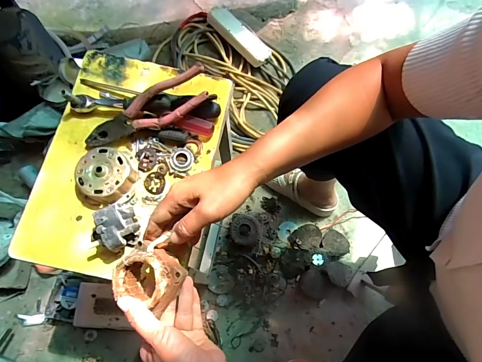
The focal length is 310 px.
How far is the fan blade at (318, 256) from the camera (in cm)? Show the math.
Edge pixels: (340, 232), (304, 295)
Physical span parallel to the image plane: about 19.8 cm
Apparent span = sqrt((340 - 304)^2 + (295 - 232)^2) = 73 px
Depth = focal length * physical span / apparent span = 310 * 19.8 / 73 = 84.1 cm
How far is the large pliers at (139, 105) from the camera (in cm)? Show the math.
Edge pixels: (91, 146), (205, 91)
Physical span parallel to the image plane: about 17.9 cm
Apparent span = sqrt((205 - 91)^2 + (146 - 91)^2) = 127 px
Depth = focal length * physical span / apparent span = 310 * 17.9 / 127 = 43.7 cm
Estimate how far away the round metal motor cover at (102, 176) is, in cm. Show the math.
Edge pixels: (74, 175), (138, 175)
Physical span parallel to the image plane: about 9.0 cm
Apparent span = 138 - 74 = 64 px
Depth = focal length * physical span / apparent span = 310 * 9.0 / 64 = 43.6 cm
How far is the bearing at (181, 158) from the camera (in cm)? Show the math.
Edge pixels: (168, 160), (194, 160)
Physical span parallel to the image plane: about 3.9 cm
Apparent span = 194 - 168 = 26 px
Depth = focal length * physical span / apparent span = 310 * 3.9 / 26 = 46.5 cm
